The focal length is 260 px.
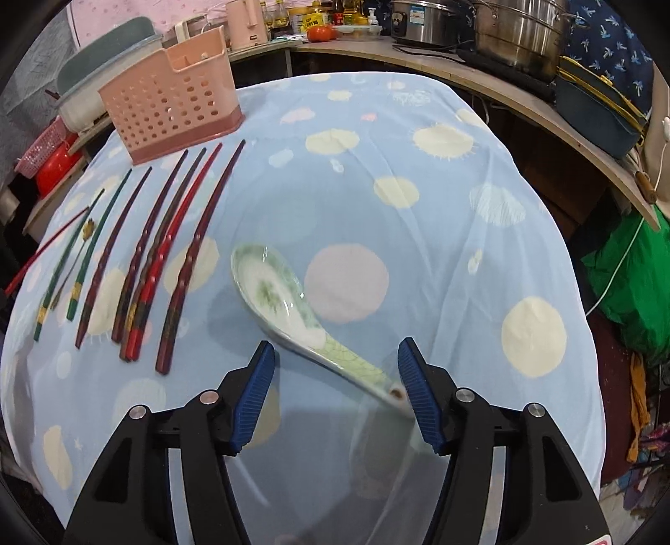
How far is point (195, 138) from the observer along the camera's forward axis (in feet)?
0.832

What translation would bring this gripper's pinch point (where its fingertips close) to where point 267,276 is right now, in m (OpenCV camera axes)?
(-0.039, -0.040, 0.008)

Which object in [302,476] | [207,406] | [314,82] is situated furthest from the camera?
[314,82]

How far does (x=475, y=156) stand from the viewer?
0.192m

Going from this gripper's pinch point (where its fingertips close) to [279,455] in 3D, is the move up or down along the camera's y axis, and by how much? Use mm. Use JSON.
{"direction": "down", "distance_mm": 41}

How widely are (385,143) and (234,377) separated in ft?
0.724

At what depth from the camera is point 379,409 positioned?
10.4 centimetres

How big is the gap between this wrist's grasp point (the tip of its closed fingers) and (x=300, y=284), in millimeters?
43

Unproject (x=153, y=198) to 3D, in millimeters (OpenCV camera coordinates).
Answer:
(-187, -85, 206)

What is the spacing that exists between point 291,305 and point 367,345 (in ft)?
0.143

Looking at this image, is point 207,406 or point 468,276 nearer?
point 207,406

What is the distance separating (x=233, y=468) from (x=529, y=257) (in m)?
0.207

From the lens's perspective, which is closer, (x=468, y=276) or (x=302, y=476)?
(x=302, y=476)

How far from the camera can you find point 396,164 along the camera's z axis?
192 mm

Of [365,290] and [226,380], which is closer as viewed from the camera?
[226,380]

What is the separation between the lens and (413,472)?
8.6cm

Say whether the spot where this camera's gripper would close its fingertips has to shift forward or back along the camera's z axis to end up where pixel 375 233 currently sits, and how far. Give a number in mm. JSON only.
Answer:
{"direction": "forward", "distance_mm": 27}

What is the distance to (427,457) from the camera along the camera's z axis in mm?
89

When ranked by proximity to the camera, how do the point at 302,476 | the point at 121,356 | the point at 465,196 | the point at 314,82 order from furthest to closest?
the point at 314,82 > the point at 465,196 > the point at 121,356 > the point at 302,476

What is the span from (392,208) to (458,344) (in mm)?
97

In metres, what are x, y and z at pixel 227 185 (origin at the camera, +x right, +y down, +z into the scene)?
(-0.094, -0.083, 0.198)

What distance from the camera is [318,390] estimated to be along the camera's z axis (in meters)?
0.112

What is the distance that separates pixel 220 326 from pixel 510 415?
0.467 ft

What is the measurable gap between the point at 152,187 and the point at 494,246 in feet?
1.062

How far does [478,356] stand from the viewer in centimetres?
11.1

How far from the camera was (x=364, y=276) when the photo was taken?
141 millimetres

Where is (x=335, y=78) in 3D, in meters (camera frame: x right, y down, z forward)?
(-0.003, -0.327, 0.324)
